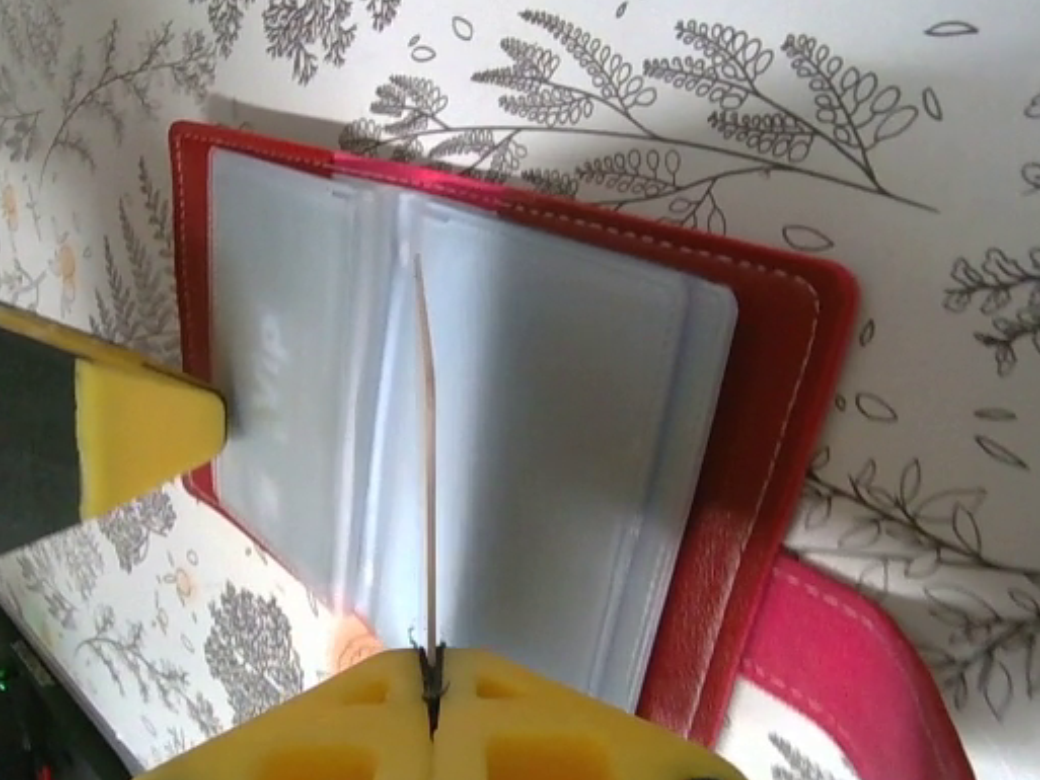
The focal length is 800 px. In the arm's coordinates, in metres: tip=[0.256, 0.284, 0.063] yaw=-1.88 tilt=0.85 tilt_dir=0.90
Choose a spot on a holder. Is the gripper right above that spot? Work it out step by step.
Holder: at (761, 450)
Where the gripper would land: (630, 583)
Error right in the picture ≈ 0.017 m
Error up in the picture ≈ 0.023 m
Picture right, in the arm's axes = (cos(yaw), sin(yaw)) = (cos(-1.88), sin(-1.88)) = (-0.304, -0.953)
Picture up, in the arm's axes = (-sin(yaw), cos(yaw)) = (0.953, -0.304)
Move = error right × picture right + error up × picture up = 0.017 × (-0.304, -0.953) + 0.023 × (0.953, -0.304) = (0.017, -0.023) m
Target = tip + move = (0.256, 0.284) + (0.017, -0.023) = (0.273, 0.261) m
Length of the move = √(0.017² + (-0.023)²) = 0.029 m
Lined up (within 0.02 m)? 0.029 ≥ 0.02, so no
